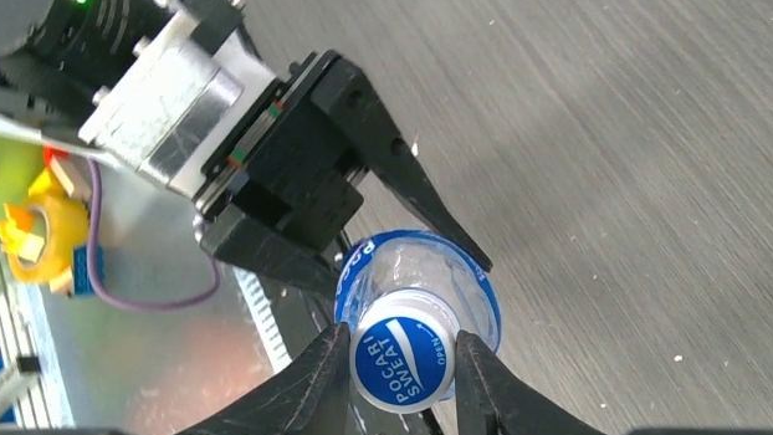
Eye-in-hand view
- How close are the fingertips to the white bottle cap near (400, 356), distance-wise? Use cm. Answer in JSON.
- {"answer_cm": 1.4}
